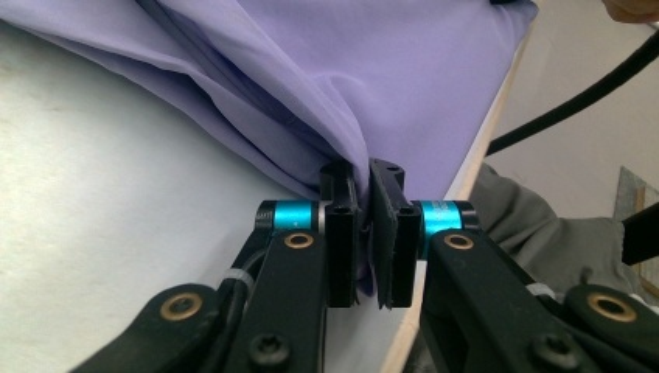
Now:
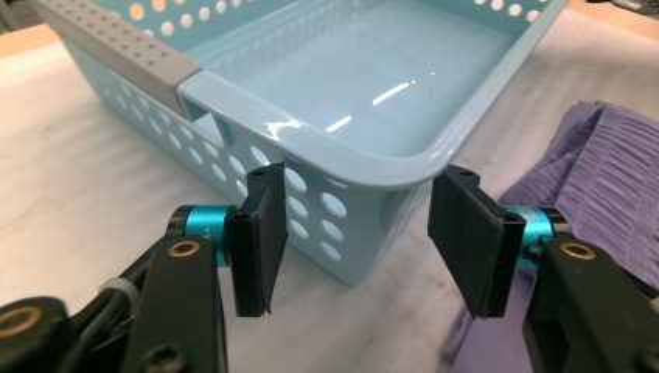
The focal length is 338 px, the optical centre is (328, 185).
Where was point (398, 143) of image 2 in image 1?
out of view
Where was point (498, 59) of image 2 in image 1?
out of view
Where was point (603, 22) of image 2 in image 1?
out of view
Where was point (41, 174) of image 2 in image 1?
out of view
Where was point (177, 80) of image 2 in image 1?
out of view
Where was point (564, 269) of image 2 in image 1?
on the gripper
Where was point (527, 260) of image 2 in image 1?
on the gripper
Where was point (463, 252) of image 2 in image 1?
on the gripper
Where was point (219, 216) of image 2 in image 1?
on the gripper
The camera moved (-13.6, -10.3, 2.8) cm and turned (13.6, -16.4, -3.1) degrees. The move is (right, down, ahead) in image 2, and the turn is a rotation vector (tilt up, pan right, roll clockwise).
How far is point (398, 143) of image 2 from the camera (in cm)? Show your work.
Same point in image 1: out of view, so can't triangulate
Estimated depth ≈ 20.4 cm
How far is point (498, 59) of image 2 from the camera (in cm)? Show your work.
Same point in image 1: out of view, so can't triangulate
Estimated depth ≈ 26.5 cm
